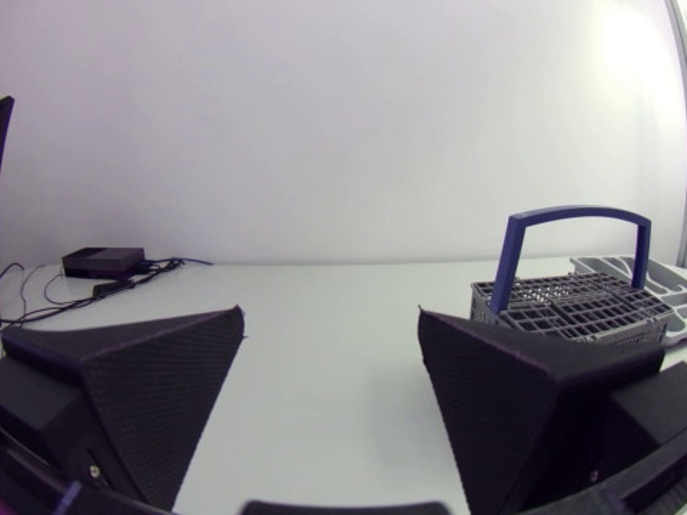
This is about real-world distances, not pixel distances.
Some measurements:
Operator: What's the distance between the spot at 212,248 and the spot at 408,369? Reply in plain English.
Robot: Close to 61.4cm.
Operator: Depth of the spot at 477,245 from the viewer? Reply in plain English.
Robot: Depth: 81.2cm.
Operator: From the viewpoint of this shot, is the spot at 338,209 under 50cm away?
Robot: No
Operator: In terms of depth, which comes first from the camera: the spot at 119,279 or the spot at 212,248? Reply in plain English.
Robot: The spot at 119,279, I think.
